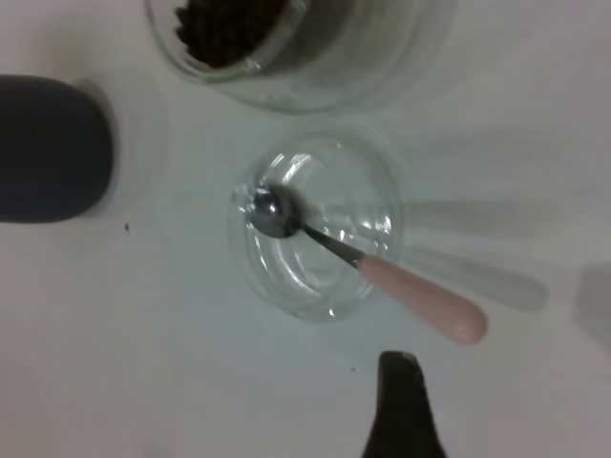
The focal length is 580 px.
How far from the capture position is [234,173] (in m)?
0.308

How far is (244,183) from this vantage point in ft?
0.995

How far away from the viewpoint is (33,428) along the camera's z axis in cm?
47.1

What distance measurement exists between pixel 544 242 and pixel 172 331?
0.729 ft

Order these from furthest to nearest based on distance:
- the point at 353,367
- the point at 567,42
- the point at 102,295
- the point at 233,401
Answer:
the point at 102,295, the point at 233,401, the point at 353,367, the point at 567,42

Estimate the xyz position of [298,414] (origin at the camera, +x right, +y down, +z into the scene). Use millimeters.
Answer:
(-1, 90, 289)

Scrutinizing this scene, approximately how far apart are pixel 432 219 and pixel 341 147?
5.6 cm

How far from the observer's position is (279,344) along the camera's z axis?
0.968 feet

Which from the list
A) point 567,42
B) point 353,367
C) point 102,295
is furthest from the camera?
point 102,295

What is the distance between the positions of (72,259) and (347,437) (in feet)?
0.804

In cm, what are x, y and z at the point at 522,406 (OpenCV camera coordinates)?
(8.3, 6.4, 21.8)

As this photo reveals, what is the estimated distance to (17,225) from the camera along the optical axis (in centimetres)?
46.2

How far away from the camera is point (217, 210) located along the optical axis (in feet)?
1.042

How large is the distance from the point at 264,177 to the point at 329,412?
11.9 centimetres

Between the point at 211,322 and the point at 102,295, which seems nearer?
the point at 211,322

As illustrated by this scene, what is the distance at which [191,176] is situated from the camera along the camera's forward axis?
12.97 inches

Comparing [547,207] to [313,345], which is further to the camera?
[313,345]

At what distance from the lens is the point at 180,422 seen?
0.350 meters

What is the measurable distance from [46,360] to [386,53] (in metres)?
0.352

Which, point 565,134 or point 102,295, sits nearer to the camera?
point 565,134

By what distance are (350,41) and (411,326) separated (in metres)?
0.127

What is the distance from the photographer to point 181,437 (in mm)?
351

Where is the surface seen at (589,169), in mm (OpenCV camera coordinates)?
(99, -22, 200)
